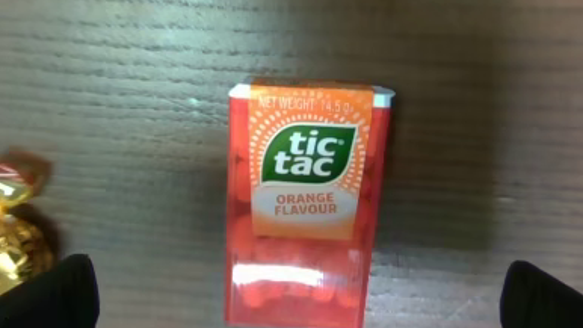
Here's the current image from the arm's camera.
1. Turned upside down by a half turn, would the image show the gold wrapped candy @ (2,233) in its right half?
yes
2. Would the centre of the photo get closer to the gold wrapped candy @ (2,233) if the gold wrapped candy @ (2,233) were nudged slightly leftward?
no
